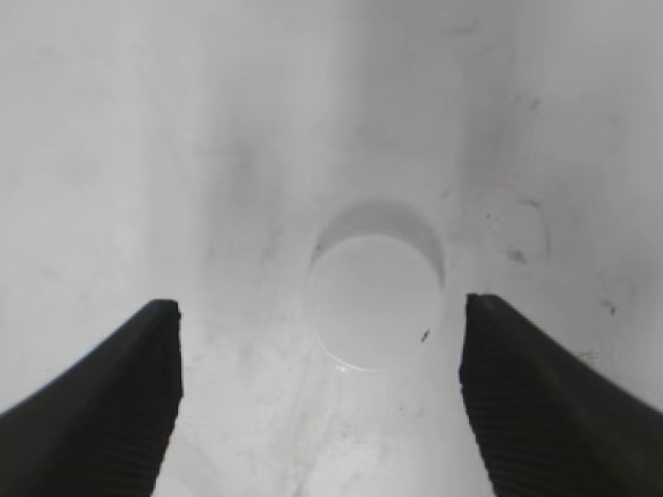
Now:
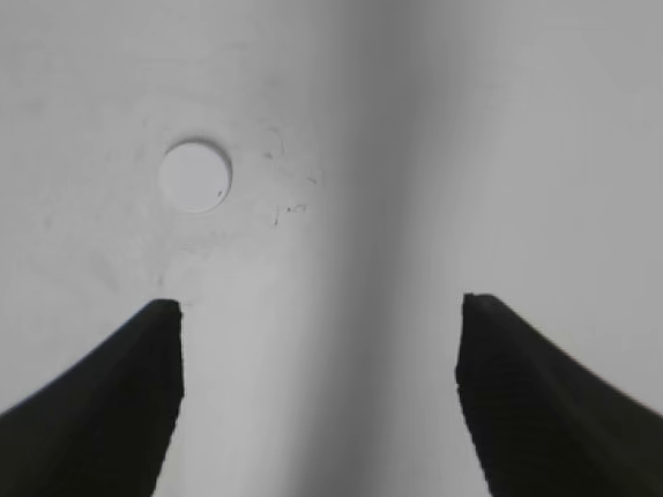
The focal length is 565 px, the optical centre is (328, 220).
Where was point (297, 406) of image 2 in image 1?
out of view
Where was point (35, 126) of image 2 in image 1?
[76, 207]
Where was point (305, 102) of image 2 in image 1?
[598, 144]
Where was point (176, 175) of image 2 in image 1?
[332, 295]
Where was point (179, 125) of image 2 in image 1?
[339, 198]
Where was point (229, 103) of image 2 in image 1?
[438, 152]
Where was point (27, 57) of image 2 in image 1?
[63, 80]
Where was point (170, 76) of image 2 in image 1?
[324, 105]
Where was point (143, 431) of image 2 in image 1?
on the gripper
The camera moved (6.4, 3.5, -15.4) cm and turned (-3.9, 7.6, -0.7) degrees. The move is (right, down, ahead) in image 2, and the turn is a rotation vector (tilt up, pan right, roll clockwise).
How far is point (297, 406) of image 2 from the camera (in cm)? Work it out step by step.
In image 1: out of view, so can't triangulate
Depth: about 34.3 cm
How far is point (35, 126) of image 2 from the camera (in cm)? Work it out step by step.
In image 1: (76, 207)
Lens distortion: small
Corrected for the turn = (76, 207) rotated by (3.9, -7.6, 0.7) degrees = (-21, 162)
Shift in x = -21 - 35 = -56 px
Pixels from centre = -21 - 328 = -349 px
Depth = (focal length * move right - pixels from centre * move ahead) / shift = (565 * 6.4 - (-349) * (-15.4)) / (-56) = (3616 - 5374.6) / (-56) = -1758.6 / (-56) = 31.4 cm
